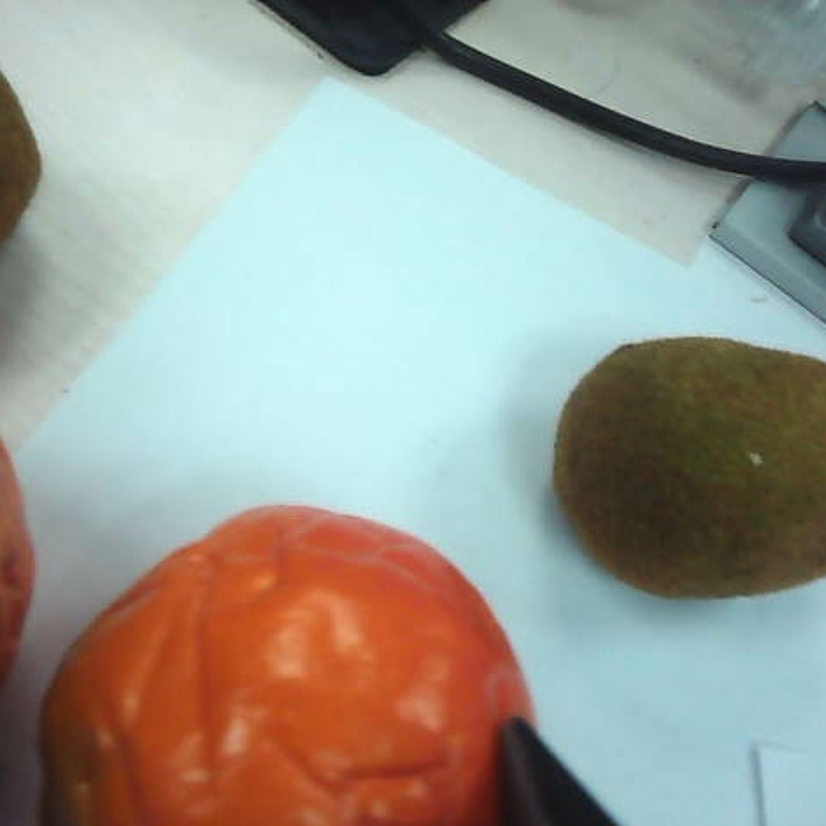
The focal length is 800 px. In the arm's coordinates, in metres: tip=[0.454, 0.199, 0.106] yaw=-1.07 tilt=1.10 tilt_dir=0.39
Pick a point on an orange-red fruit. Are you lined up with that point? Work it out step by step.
Orange-red fruit: pixel (306, 679)
Where the gripper would land if it went straight down: (251, 728)
Error right in the picture ≈ 0.004 m
Error up in the picture ≈ 0.003 m
Picture right, in the arm's axes = (cos(yaw), sin(yaw)) = (cos(-1.07), sin(-1.07)) = (0.480, -0.877)
Picture up, in the arm's axes = (-sin(yaw), cos(yaw)) = (0.877, 0.480)
Move = error right × picture right + error up × picture up = 0.004 × (0.480, -0.877) + 0.003 × (0.877, 0.480) = (0.005, -0.002) m
Target = tip + move = (0.454, 0.199) + (0.005, -0.002) = (0.459, 0.197) m
Distance to move = √(0.005² + (-0.002)²) = 0.005 m
Lined up (within 0.02 m)? 0.005 < 0.02, so yes
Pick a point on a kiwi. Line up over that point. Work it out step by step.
Kiwi: pixel (714, 460)
Where the gripper would land if it went straight down: (251, 728)
Error right in the picture ≈ 0.087 m
Error up in the picture ≈ 0.056 m
Picture right, in the arm's axes = (cos(yaw), sin(yaw)) = (cos(-1.07), sin(-1.07)) = (0.480, -0.877)
Picture up, in the arm's axes = (-sin(yaw), cos(yaw)) = (0.877, 0.480)
Move = error right × picture right + error up × picture up = 0.087 × (0.480, -0.877) + 0.056 × (0.877, 0.480) = (0.091, -0.049) m
Target = tip + move = (0.454, 0.199) + (0.091, -0.049) = (0.545, 0.150) m
Distance to move = √(0.091² + (-0.049)²) = 0.103 m
Lined up already (within 0.02 m)? 0.103 ≥ 0.02, so no
